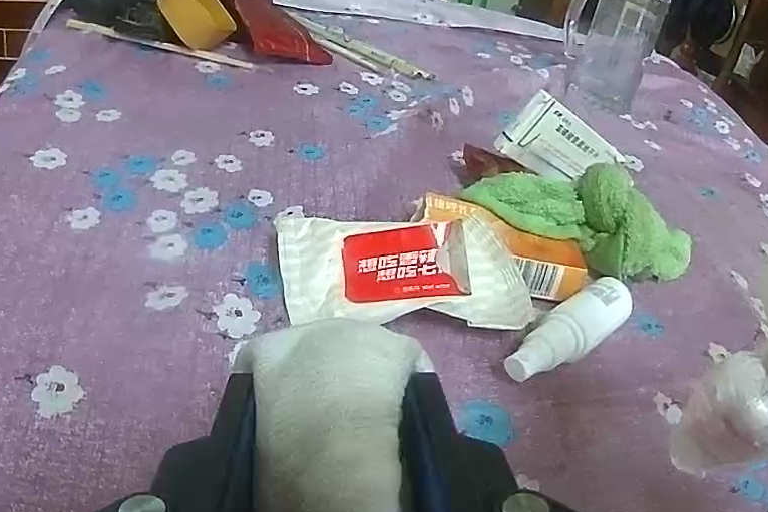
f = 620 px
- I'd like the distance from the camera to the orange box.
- Approximately 33.2 cm.
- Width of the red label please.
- Approximately 3.8 cm.
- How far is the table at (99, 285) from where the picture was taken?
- Approximately 28.8 cm.
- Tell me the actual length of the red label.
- Approximately 5.9 cm.
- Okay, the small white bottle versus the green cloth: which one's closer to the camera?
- The small white bottle.
